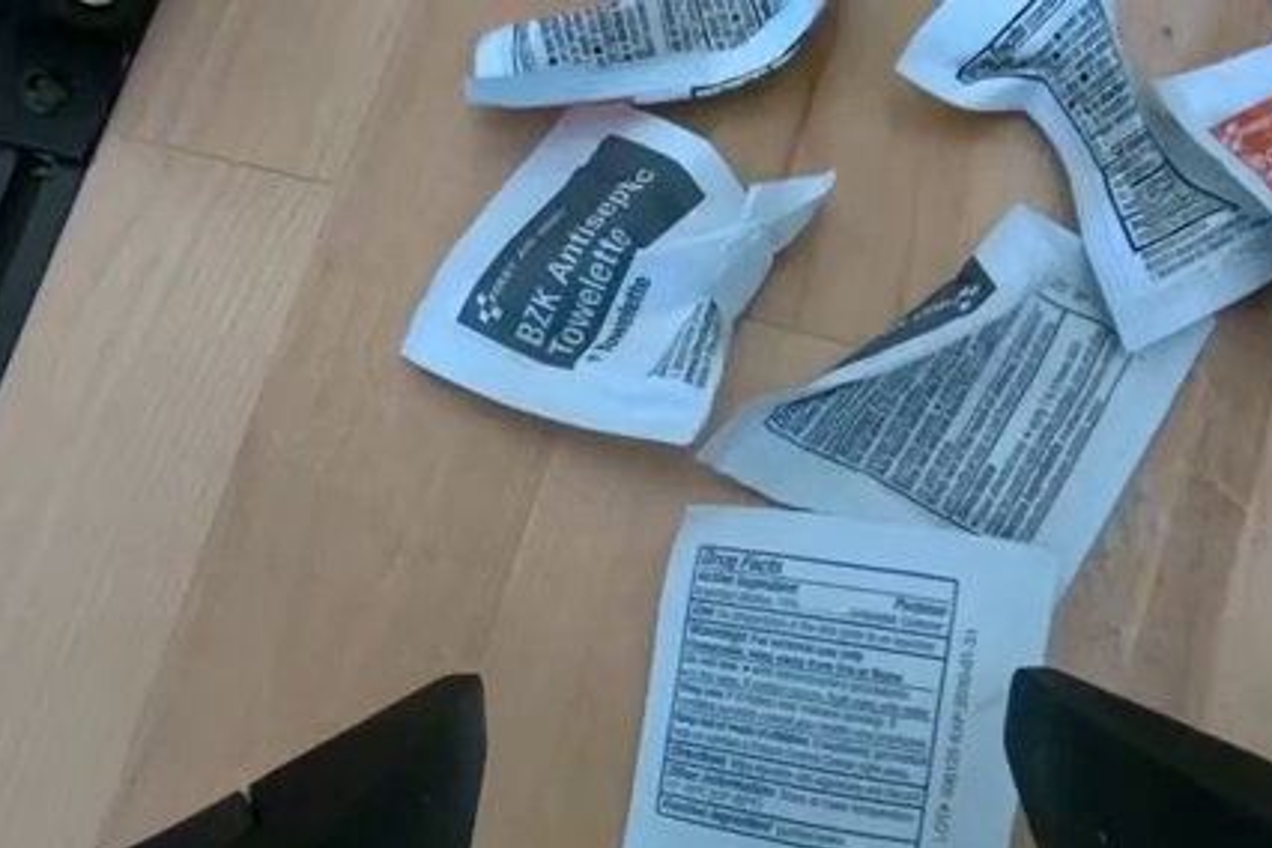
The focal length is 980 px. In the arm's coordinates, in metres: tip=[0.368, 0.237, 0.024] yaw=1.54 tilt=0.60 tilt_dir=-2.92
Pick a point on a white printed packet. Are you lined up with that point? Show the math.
White printed packet: pixel (855, 631)
Going straight down, the gripper lands at: (759, 708)
Error right in the picture ≈ 0.013 m
Error up in the picture ≈ 0.010 m
Picture right, in the arm's axes = (cos(yaw), sin(yaw)) = (cos(1.54), sin(1.54)) = (0.031, 1.000)
Picture up, in the arm's axes = (-sin(yaw), cos(yaw)) = (-1.000, 0.031)
Move = error right × picture right + error up × picture up = 0.013 × (0.031, 1.000) + 0.010 × (-1.000, 0.031) = (-0.010, 0.013) m
Target = tip + move = (0.368, 0.237) + (-0.010, 0.013) = (0.358, 0.250) m
Length of the move = √((-0.010)² + 0.013²) = 0.016 m
Lined up (within 0.02 m)? 0.016 < 0.02, so yes
